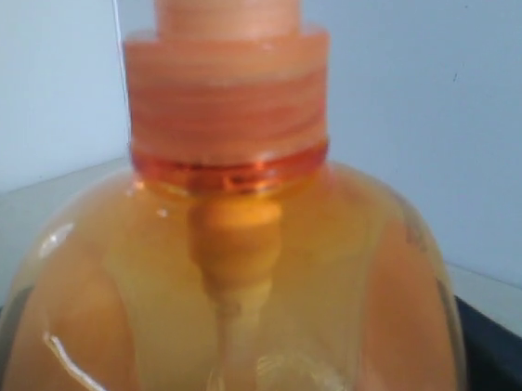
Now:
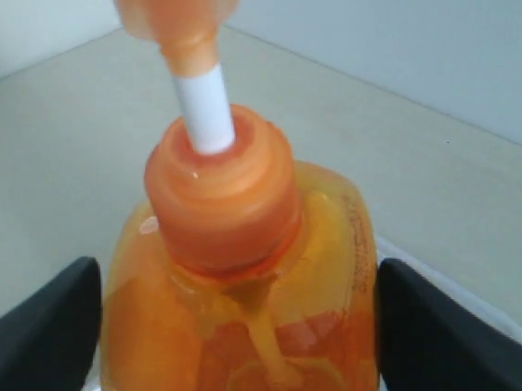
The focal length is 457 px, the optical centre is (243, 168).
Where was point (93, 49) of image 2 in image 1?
[37, 189]
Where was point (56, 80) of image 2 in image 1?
out of view
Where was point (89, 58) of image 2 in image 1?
[30, 196]
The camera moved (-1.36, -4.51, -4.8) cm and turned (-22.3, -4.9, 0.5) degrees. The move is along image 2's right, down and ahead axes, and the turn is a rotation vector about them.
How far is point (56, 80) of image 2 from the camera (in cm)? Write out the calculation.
In image 1: out of view, so can't triangulate
Depth by eye ~ 61.9 cm
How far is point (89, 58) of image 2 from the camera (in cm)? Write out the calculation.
In image 1: (30, 196)
Lens distortion: small
With the camera's turn undone = (30, 196) rotated by (22.3, 4.9, -0.5) degrees = (66, 16)
Shift in y = 16 - 58 = -42 px
Pixels from centre = 16 - 168 = -152 px
Depth = (focal length * move down - pixels from centre * move ahead) / shift = (457 * (-4.51) - (-152) * (-4.8)) / (-42) = (-2061.07 - 729.6) / (-42) = -2790.67 / (-42) = 66.4 cm
